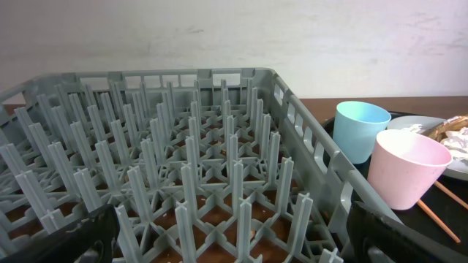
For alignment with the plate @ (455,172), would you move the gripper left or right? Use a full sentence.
To center on the plate @ (455,172), the arm must translate right.

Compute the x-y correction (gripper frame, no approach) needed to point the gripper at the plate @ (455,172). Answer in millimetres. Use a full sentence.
The sideways and vertical offset from the gripper's axis to the plate @ (455,172) is 325 mm right and 133 mm down.

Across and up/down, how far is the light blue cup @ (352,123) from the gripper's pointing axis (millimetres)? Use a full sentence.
To line the gripper up with the light blue cup @ (352,123) in its own frame, it should move 172 mm right and 70 mm down.

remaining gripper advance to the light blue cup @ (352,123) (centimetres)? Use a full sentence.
The remaining forward travel before the fingers are even with the light blue cup @ (352,123) is 24.8 cm.

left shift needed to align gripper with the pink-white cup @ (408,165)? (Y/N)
N

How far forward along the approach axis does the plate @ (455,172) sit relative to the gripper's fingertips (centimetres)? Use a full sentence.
The approach depth from the fingertips to the plate @ (455,172) is about 21.4 cm.

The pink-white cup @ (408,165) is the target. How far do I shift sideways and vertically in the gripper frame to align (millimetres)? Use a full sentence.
Aligning the claw with the pink-white cup @ (408,165) in the gripper frame takes 194 mm right and 77 mm down.

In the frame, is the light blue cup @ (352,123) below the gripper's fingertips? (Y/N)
N.

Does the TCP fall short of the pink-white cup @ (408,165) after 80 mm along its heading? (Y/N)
Y

